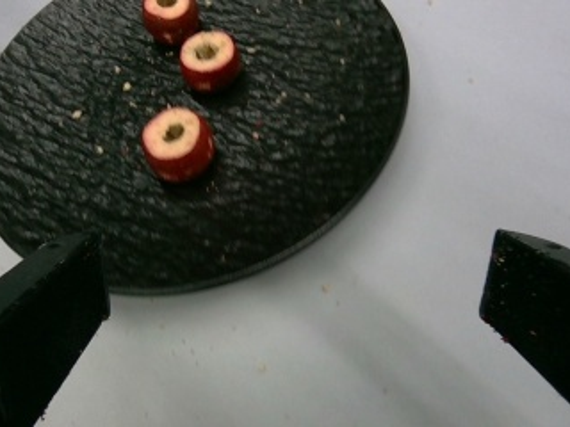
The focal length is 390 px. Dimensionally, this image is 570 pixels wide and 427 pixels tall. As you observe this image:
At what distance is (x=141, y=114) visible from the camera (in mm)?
190

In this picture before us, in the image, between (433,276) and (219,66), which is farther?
(219,66)

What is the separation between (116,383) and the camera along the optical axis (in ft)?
0.476

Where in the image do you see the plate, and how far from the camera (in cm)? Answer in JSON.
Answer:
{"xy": [309, 134], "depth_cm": 17.2}

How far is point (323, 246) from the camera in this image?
164mm

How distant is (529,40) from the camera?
20.3cm

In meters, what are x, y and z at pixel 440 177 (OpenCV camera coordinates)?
(0.068, -0.016, 0.174)

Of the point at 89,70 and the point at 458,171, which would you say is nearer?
the point at 458,171

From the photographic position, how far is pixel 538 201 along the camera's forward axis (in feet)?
0.546

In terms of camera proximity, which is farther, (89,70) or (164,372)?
(89,70)

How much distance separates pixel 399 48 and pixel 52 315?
0.562ft

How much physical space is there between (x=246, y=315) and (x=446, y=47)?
6.65 inches

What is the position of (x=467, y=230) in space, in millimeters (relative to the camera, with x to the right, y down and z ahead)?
(74, 7, 163)

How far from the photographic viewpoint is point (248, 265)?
13.8 cm

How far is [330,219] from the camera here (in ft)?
0.470

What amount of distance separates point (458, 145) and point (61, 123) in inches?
7.56

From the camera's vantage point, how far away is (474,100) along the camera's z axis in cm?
19.0

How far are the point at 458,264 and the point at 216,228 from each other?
9.7 cm
